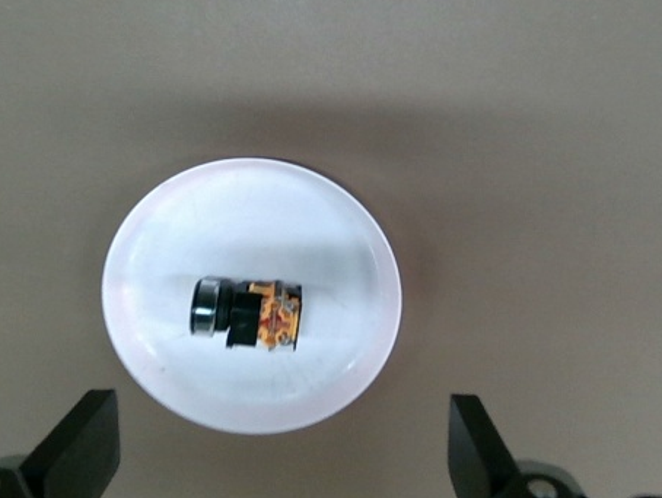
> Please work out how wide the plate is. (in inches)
roughly 7.2 inches
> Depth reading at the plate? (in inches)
roughly 13.9 inches
